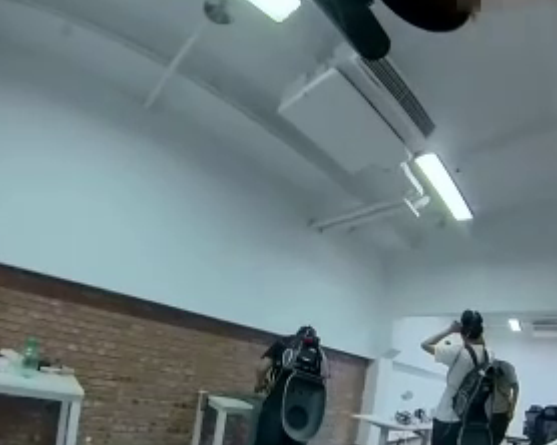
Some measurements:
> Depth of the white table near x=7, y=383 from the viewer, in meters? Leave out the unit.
1.008
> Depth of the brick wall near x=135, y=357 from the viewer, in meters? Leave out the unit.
2.016
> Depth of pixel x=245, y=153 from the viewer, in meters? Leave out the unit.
3.241
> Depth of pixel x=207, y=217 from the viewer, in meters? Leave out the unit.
2.726
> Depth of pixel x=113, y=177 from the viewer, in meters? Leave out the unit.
2.229
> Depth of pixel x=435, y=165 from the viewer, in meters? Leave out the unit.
2.591
